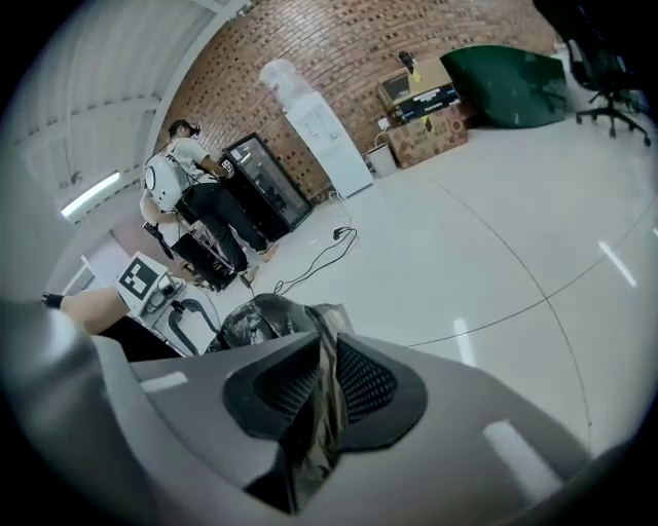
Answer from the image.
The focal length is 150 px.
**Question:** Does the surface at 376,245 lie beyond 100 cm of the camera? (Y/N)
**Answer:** N.

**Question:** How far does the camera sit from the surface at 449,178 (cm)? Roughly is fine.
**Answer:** Approximately 63 cm.

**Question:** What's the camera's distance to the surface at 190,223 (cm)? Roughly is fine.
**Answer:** The depth is 122 cm.

